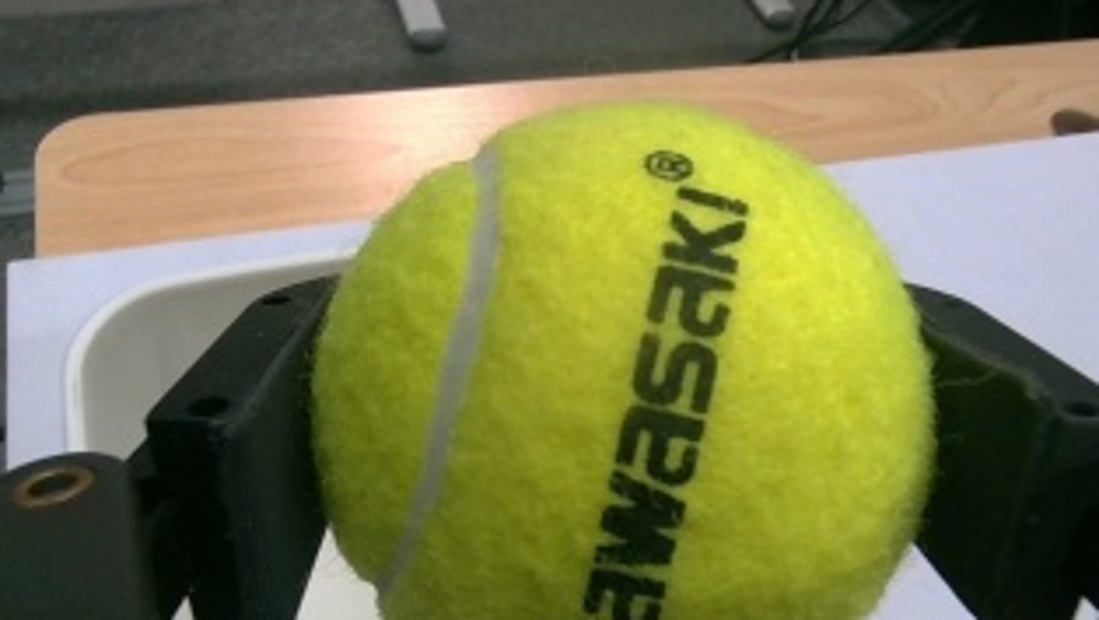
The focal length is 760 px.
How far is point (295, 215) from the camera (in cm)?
31.9
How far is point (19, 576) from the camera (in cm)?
6.1
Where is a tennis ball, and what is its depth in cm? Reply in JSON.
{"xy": [621, 404], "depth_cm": 6.8}
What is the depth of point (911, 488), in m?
0.08
